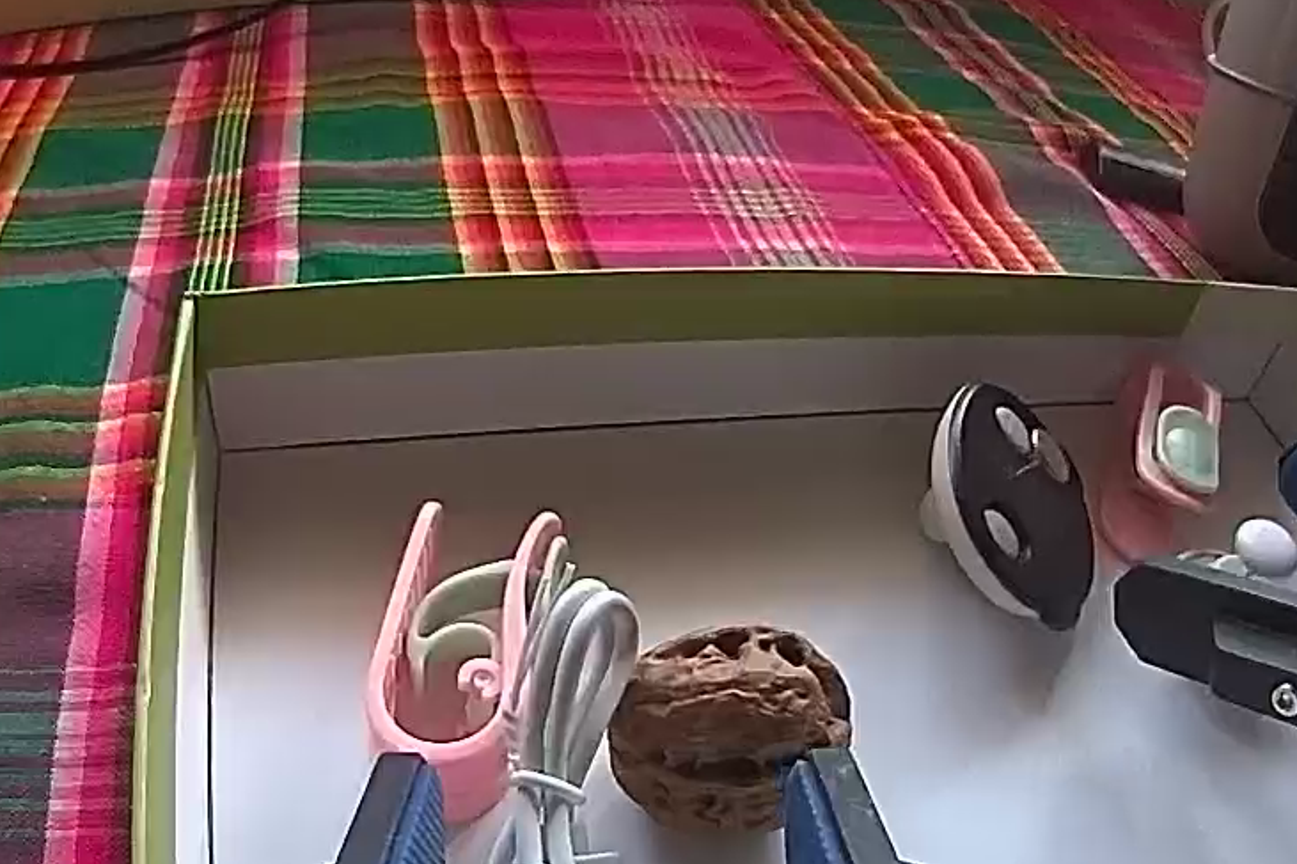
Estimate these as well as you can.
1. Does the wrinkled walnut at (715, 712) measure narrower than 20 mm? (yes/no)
No
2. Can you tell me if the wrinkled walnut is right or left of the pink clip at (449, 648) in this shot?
right
